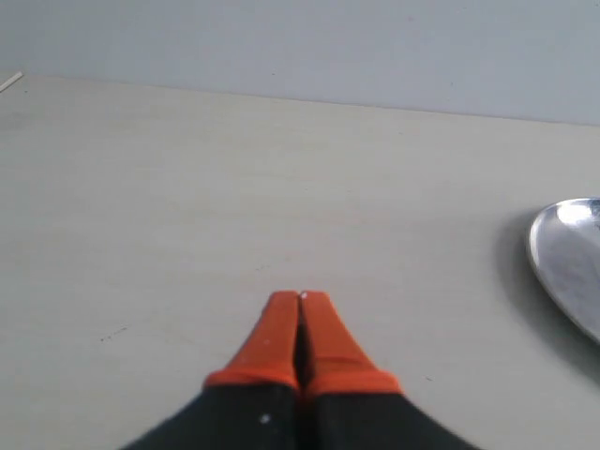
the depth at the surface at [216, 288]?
around 0.36 metres
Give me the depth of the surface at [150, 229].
around 0.41 metres
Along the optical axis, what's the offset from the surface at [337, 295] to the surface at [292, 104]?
around 0.29 metres
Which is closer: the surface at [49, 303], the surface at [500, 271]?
the surface at [49, 303]
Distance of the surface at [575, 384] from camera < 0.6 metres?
yes
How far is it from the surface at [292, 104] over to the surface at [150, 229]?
around 0.32 metres
